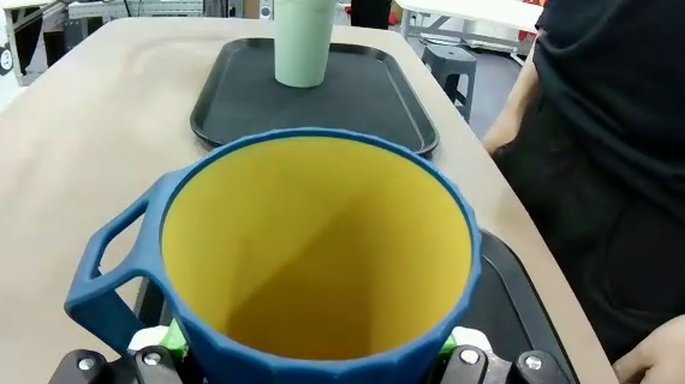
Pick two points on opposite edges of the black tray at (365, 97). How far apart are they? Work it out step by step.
Physical size ≈ 27.0 cm
Opposite edges: (202, 90), (418, 100)
Size in pixels = √((418 − 202)² + (100 − 90)²) = 216 px
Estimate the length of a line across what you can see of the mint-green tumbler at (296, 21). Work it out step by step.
Physical size ≈ 7.0 cm
Opposite edges: (275, 20), (332, 24)
Size in pixels = √((332 − 275)² + (24 − 20)²) = 57 px
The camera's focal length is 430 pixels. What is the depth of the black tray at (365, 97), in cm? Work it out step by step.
Distance from the camera = focal length × physical size ÷ size in pixels = 430 × 27.0 ÷ 216 = 53.8 cm
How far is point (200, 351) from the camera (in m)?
0.086
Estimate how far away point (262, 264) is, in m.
0.142
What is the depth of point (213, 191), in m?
0.117
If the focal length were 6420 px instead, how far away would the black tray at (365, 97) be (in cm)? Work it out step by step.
Distance from the camera = focal length × physical size ÷ size in pixels = 6420 × 27.0 ÷ 216 = 802.5 cm
